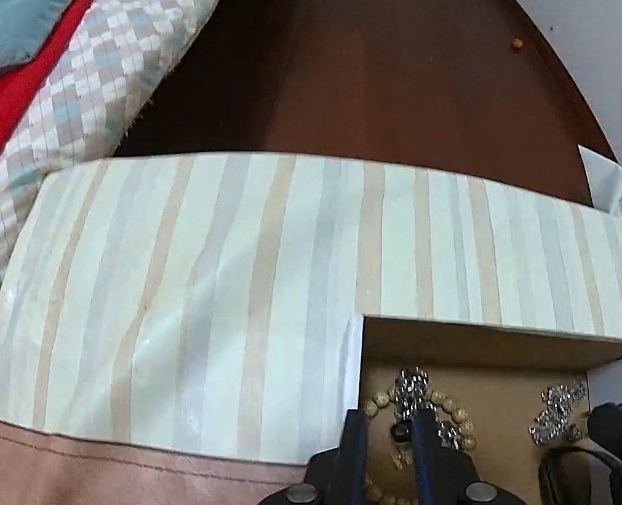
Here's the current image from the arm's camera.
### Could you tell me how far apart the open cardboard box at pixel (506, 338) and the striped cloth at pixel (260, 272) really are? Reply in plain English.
Somewhere around 0.147 m.

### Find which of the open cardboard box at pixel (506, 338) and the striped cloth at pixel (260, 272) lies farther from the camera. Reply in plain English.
The farther one is the striped cloth.

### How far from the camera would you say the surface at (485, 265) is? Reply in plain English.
0.240 m from the camera.

